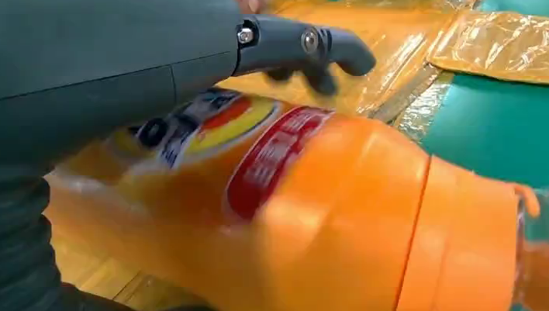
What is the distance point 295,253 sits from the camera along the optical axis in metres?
0.095

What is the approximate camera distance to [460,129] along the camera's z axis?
0.727 feet

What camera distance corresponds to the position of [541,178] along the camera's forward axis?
179mm

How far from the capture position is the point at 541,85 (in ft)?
0.813

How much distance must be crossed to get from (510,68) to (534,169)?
119 mm

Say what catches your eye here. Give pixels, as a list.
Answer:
- orange bottle (332, 221)

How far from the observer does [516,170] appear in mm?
187

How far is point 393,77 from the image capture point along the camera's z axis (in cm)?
27.9

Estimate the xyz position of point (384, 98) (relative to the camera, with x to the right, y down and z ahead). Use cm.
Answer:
(8.7, -4.4, 25.9)

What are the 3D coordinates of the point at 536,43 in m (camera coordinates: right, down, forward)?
(0.230, -0.098, 0.285)

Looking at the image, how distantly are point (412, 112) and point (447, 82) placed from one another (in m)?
0.054

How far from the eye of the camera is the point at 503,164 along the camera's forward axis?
0.631 feet

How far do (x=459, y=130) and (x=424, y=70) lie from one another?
83 millimetres

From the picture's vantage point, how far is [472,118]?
22.9cm
